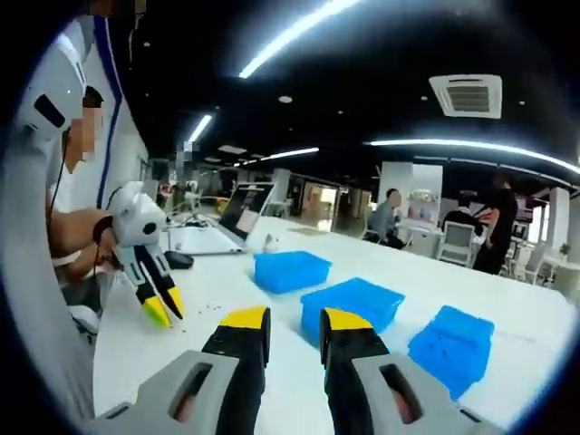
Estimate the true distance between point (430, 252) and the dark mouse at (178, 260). 10.0 feet
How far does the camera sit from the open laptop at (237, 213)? 2.5 feet
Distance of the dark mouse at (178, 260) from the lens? 1.3 feet
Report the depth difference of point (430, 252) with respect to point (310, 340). 6.8 feet
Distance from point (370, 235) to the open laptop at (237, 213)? 7.3 feet
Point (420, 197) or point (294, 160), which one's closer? point (420, 197)
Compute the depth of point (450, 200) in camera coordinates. 11.9 feet
